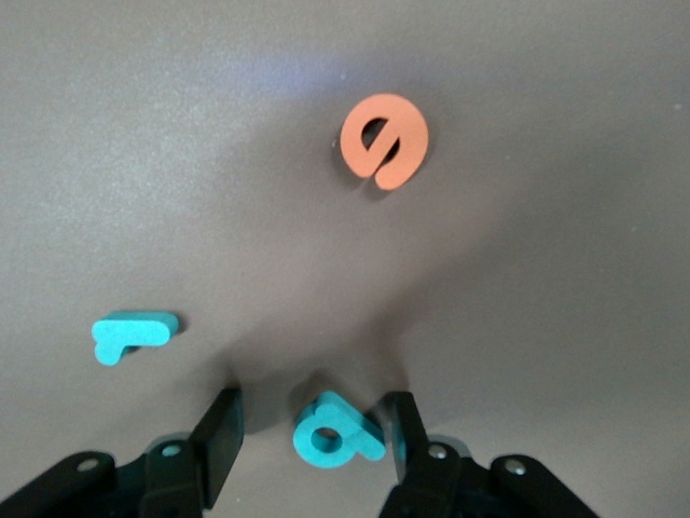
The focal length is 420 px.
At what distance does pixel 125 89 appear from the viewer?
0.124 metres

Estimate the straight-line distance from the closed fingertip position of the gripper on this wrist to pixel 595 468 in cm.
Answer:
11.2

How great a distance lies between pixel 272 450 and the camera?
0.523 ft

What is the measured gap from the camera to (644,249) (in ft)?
0.459

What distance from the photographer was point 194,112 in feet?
0.414

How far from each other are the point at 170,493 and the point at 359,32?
129mm

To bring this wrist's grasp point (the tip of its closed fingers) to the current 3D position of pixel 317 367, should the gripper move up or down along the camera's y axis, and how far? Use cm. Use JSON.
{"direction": "up", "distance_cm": 2.1}

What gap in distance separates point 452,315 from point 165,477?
0.098 m

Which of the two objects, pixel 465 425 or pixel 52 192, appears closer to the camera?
pixel 52 192

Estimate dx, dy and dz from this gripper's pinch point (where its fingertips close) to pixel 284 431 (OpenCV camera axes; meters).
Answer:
(-0.013, 0.005, -0.007)

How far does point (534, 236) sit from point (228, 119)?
0.345 feet

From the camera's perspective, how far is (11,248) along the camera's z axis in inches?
5.38

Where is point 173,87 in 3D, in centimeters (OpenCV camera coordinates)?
(-5.2, -5.2, 12.4)

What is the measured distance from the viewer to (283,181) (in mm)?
132

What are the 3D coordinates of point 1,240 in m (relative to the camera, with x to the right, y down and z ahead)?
(-0.114, -0.007, 0.136)

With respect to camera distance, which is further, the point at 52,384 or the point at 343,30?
the point at 52,384

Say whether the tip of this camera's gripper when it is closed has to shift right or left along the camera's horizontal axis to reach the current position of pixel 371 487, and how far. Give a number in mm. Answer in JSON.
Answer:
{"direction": "right", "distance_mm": 20}

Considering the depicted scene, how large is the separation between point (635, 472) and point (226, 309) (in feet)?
0.563

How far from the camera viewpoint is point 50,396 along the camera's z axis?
0.152 meters

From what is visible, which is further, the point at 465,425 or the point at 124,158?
the point at 465,425

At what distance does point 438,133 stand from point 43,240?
132mm

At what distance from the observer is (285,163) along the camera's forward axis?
0.429ft

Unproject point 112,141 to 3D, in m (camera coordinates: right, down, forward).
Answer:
(-0.073, -0.037, 0.128)

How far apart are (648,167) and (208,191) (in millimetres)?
141

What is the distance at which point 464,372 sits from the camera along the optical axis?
151mm
